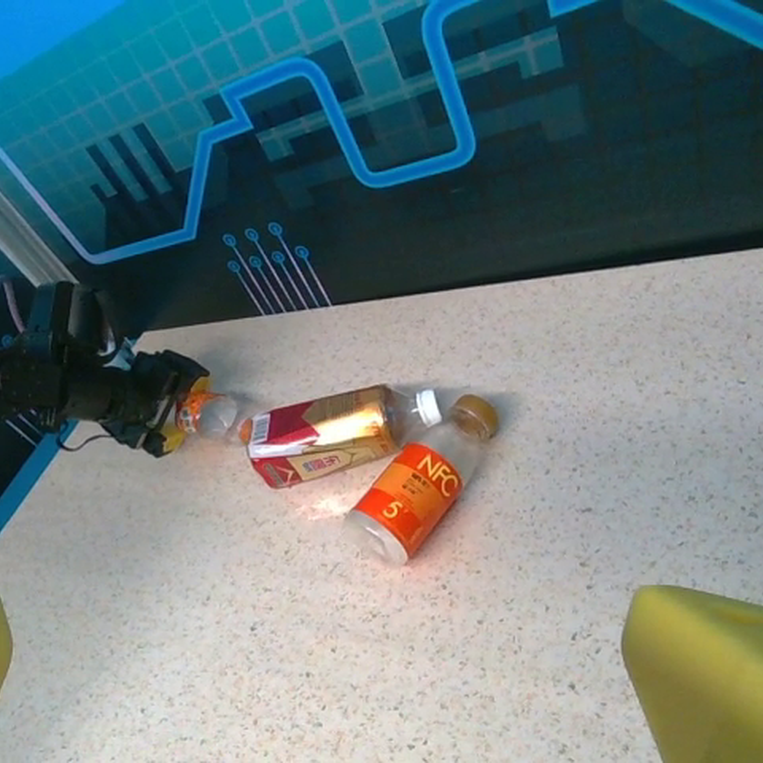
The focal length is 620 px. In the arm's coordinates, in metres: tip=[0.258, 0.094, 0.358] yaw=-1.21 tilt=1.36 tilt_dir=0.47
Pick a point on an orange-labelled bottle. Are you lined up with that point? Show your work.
Orange-labelled bottle: pixel (420, 485)
Spot straight below the gripper: below the picture
Error right in the picture ≈ -0.048 m
Error up in the picture ≈ 0.270 m
Picture right, in the arm's axes = (cos(yaw), sin(yaw)) = (cos(-1.21), sin(-1.21)) = (0.353, -0.936)
Picture up, in the arm's axes = (-sin(yaw), cos(yaw)) = (0.936, 0.353)
Move = error right × picture right + error up × picture up = -0.048 × (0.353, -0.936) + 0.270 × (0.936, 0.353) = (0.236, 0.140) m
Goal = tip + move = (0.258, 0.094) + (0.236, 0.140) = (0.494, 0.234) m
Length of the move = √(0.236² + 0.140²) = 0.274 m
Lined up (within 0.02 m)? 0.274 ≥ 0.02, so no
